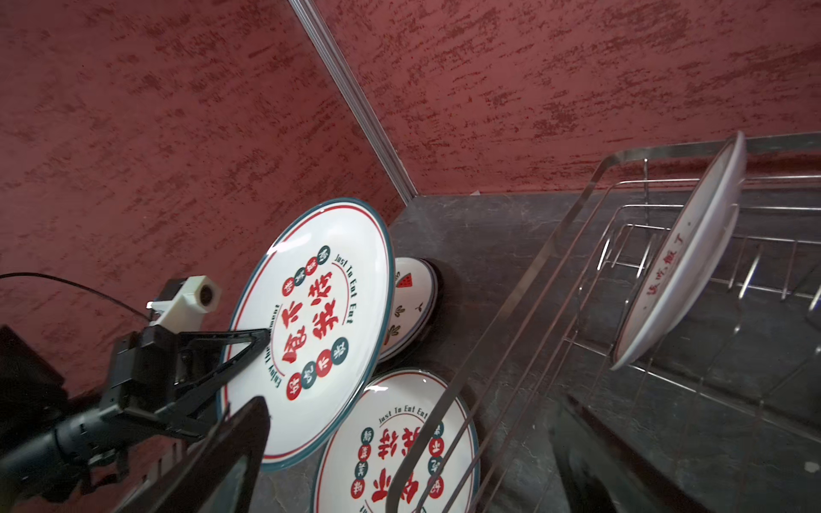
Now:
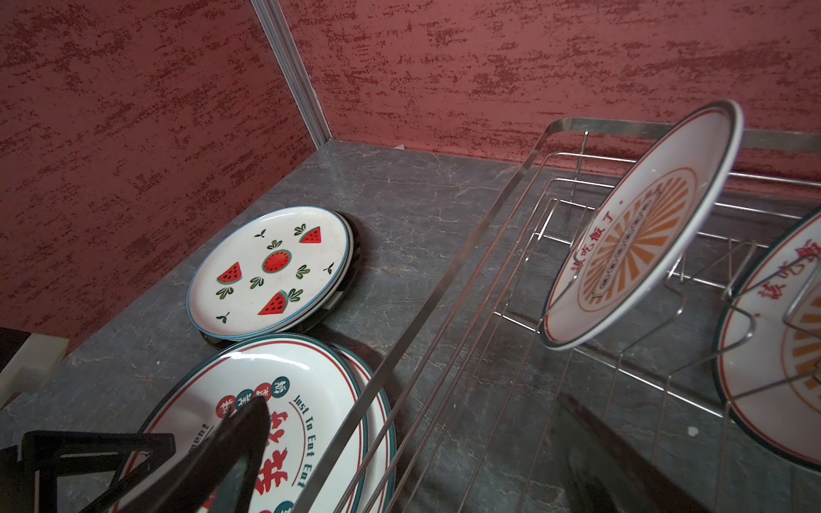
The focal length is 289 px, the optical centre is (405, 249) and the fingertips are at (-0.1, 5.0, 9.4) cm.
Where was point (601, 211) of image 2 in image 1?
[673, 234]
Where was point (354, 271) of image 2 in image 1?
[439, 308]
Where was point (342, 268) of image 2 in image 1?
[429, 306]
